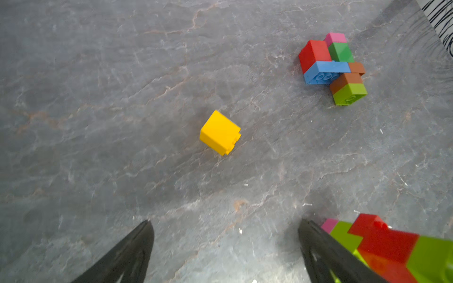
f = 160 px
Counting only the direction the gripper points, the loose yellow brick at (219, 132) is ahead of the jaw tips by 111 mm.
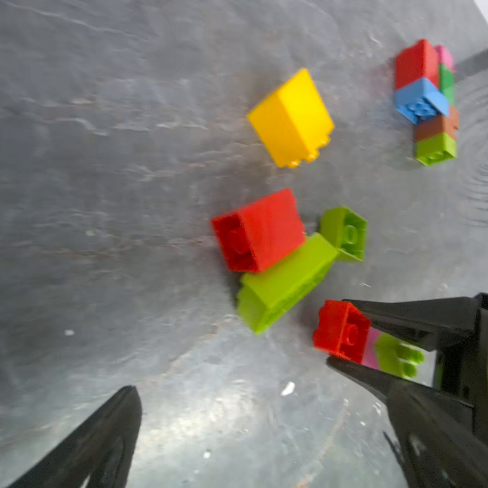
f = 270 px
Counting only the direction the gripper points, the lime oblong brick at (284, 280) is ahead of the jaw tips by 63 mm.
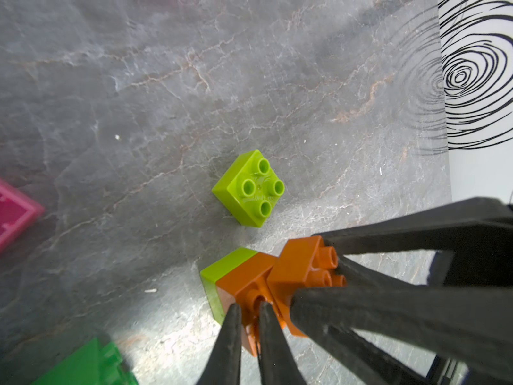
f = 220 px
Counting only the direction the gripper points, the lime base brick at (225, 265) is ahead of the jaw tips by 29 mm.
